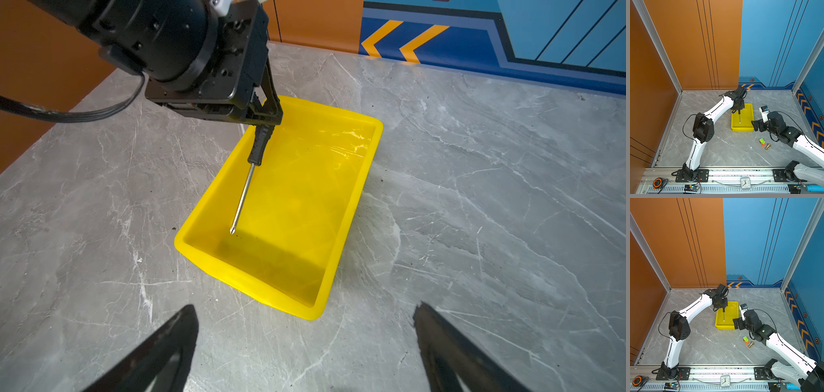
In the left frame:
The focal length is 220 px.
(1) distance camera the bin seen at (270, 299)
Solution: 21.0 centimetres
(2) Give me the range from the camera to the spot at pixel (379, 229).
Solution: 30.5 centimetres
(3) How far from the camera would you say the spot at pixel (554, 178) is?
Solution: 31.1 centimetres
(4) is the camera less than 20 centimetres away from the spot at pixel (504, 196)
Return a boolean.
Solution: false
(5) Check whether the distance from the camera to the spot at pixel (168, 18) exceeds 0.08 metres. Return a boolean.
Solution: true
